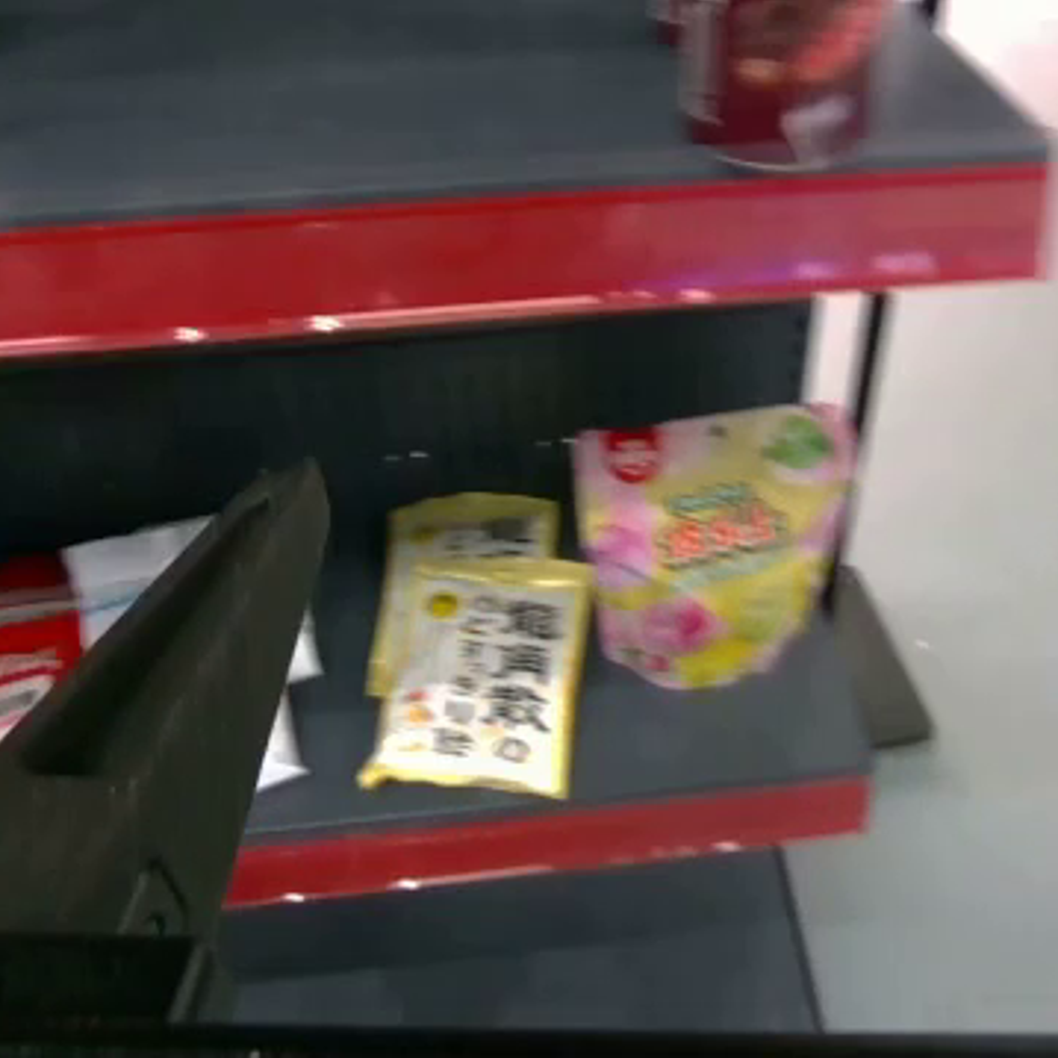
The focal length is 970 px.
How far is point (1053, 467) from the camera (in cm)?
159.0
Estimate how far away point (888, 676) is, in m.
1.287
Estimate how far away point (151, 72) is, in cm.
42.3
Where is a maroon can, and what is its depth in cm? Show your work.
Position in the image: (785, 72)
Opposite edges: (682, 83), (870, 83)
Size in pixels = 870 - 682 = 188 px
True size ≈ 6.2 cm
Distance = focal length * true size / size in pixels = 970 * 6.2 / 188 = 32.0 cm
